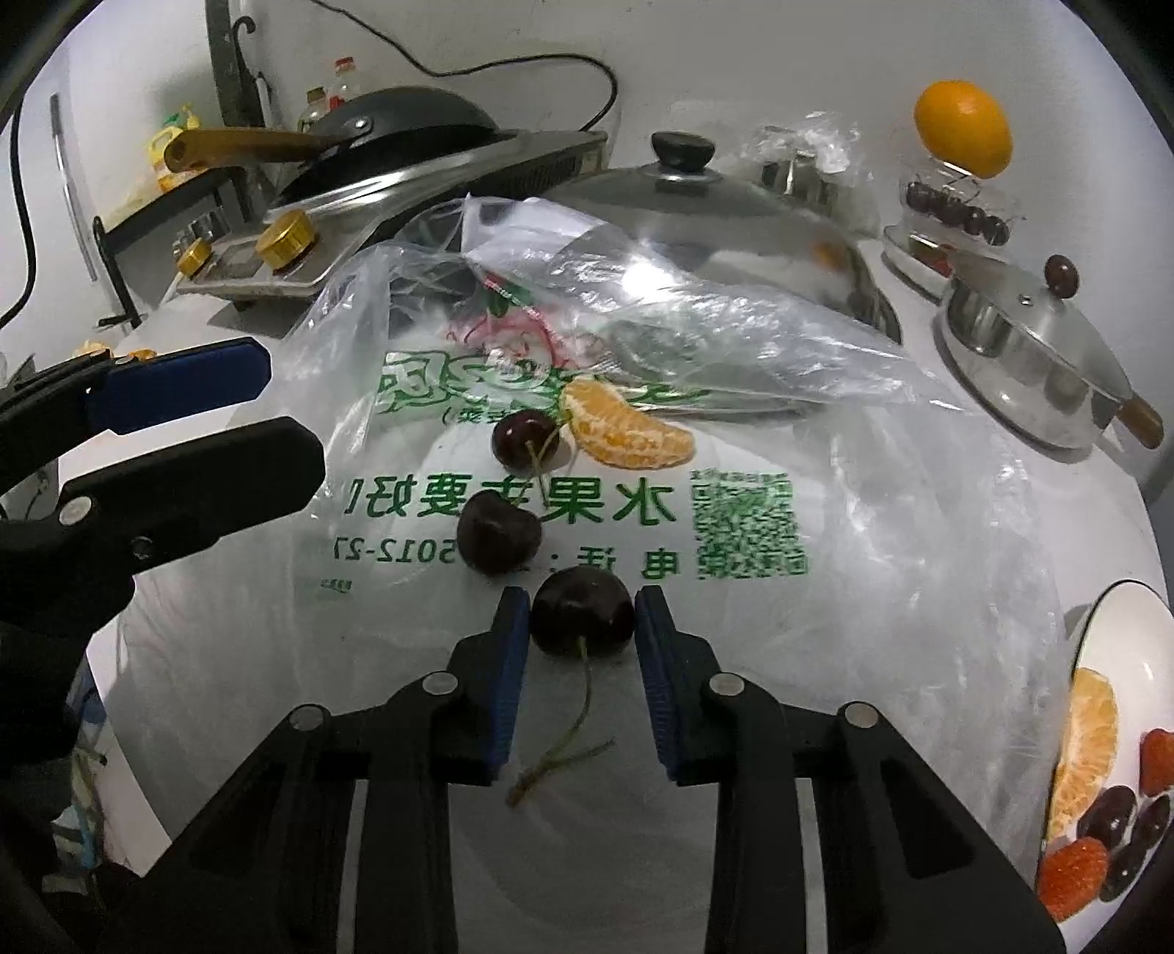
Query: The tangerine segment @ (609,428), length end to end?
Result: About 5.4 cm, I think.
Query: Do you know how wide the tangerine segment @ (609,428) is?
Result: Roughly 2.5 cm.
